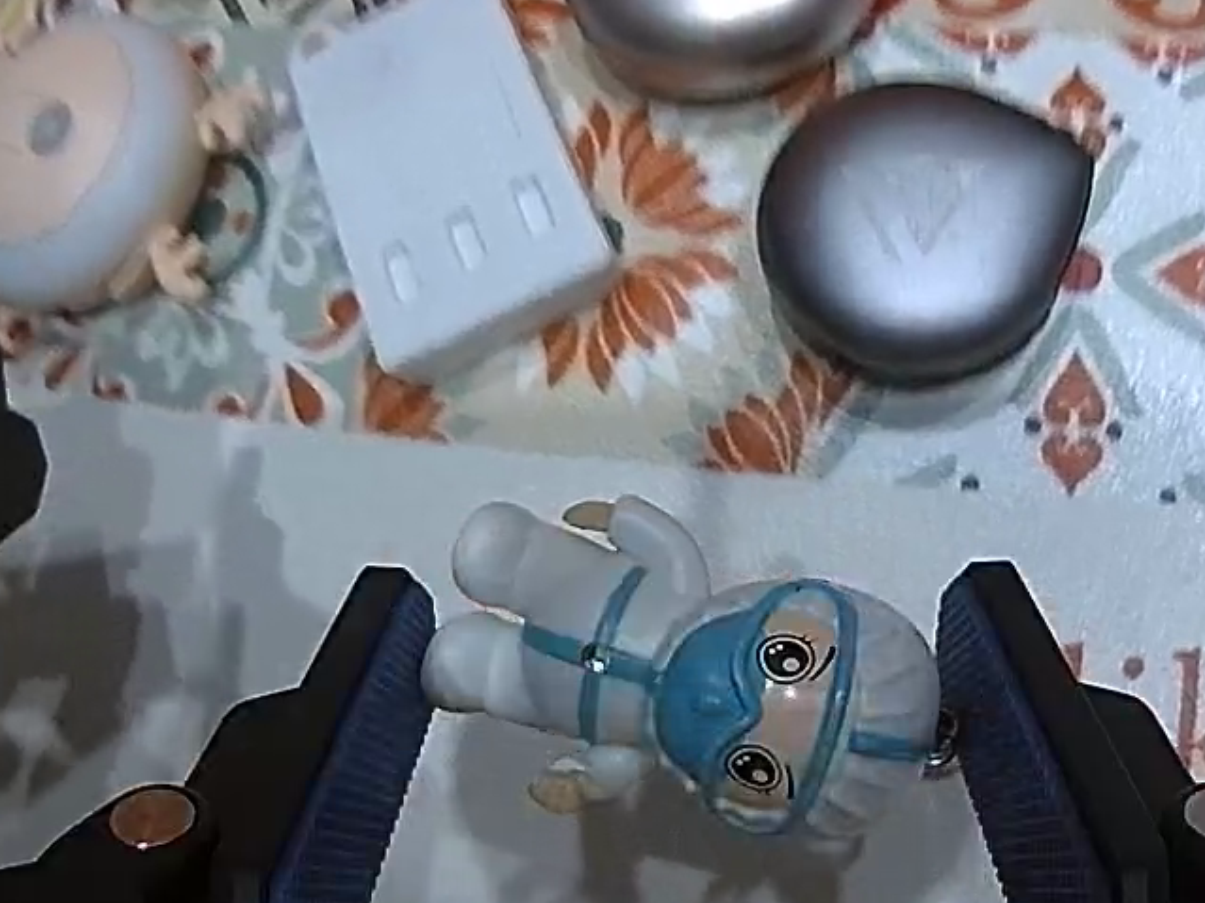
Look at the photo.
> Compared with the white charger cube near [462, 221], is the astronaut keychain further right or left in the photo?
Right.
> If someone slid the white charger cube near [462, 221] over to the astronaut keychain, would it travel up or down in the frame?
Down.
> To end up at the astronaut keychain, does the white charger cube near [462, 221] have to move farther from the camera or closer to it?
Closer.
> Does the white charger cube near [462, 221] have a width larger than 12 cm? Answer yes or no.
No.
